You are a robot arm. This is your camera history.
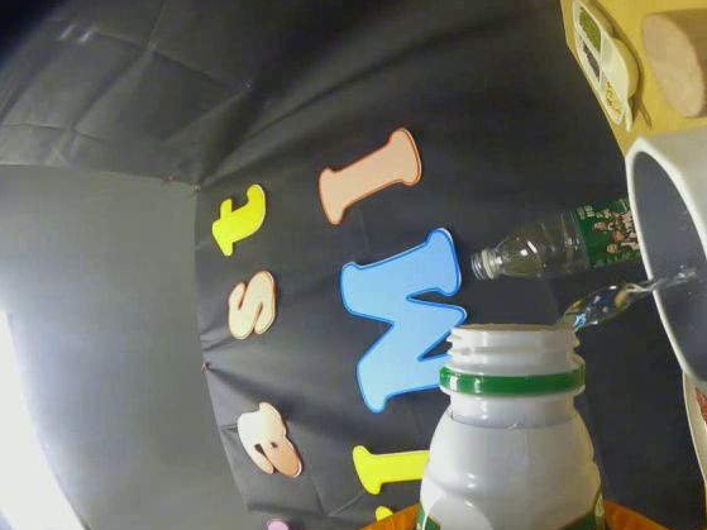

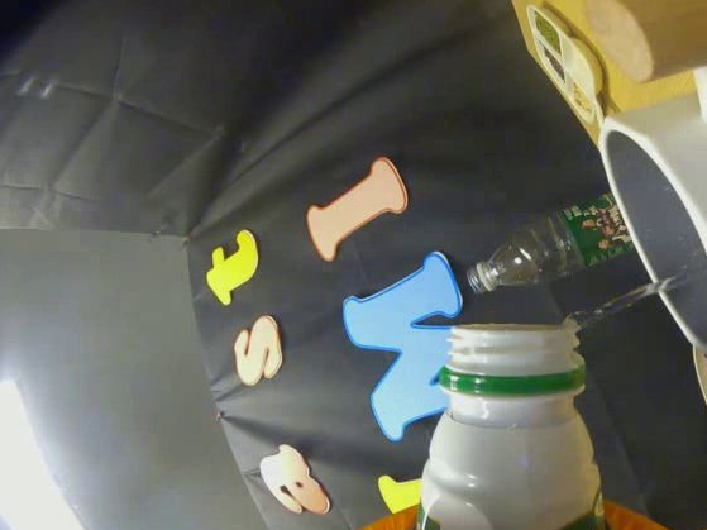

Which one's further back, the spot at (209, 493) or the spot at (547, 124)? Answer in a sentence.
Comparing the spot at (209, 493) with the spot at (547, 124), the object at greater depth is the spot at (209, 493).
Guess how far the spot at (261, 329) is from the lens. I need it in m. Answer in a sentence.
The distance between the lens and the spot at (261, 329) is 1.097 meters.
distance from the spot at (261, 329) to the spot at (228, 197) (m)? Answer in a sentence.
As the crow flies, the spot at (261, 329) to the spot at (228, 197) is 0.448 meters.
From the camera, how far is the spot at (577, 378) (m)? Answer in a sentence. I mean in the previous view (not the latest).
The camera is separated from the spot at (577, 378) by 0.082 meters.
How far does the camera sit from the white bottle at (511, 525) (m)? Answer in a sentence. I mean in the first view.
From where the picture was taken, the white bottle at (511, 525) is about 0.070 meters away.
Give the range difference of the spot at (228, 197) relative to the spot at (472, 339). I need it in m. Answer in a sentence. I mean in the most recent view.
The depth of the spot at (228, 197) minus the depth of the spot at (472, 339) comes out to 1.106 meters.
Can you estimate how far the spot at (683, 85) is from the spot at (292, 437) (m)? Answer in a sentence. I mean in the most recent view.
The distance from the spot at (292, 437) to the spot at (683, 85) is 1.100 meters.
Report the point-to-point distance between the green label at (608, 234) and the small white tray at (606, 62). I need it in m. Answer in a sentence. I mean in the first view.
As the crow flies, the green label at (608, 234) to the small white tray at (606, 62) is 0.258 meters.
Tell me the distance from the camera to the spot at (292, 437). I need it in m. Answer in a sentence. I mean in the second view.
The range from the camera to the spot at (292, 437) is 0.997 meters.
